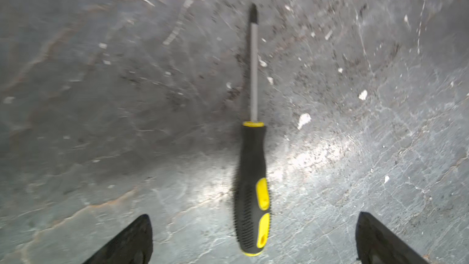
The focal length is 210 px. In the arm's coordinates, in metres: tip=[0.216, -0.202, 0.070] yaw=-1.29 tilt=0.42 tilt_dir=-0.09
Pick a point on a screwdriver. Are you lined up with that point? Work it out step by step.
Screwdriver: pixel (252, 177)
Going straight down, the gripper lands at: (242, 187)
Offset right in the image ≈ 0.008 m
Offset up in the image ≈ 0.006 m
Image right, in the arm's axes = (cos(yaw), sin(yaw)) = (cos(-1.29), sin(-1.29)) = (0.277, -0.961)
Image up, in the arm's axes = (-sin(yaw), cos(yaw)) = (0.961, 0.277)
Move = offset right × image right + offset up × image up = 0.008 × (0.277, -0.961) + 0.006 × (0.961, 0.277) = (0.008, -0.006) m
Target = tip + move = (0.216, -0.202) + (0.008, -0.006) = (0.224, -0.208) m
Length of the move = √(0.008² + (-0.006)²) = 0.010 m
Lined up (within 0.02 m)? 0.010 < 0.02, so yes
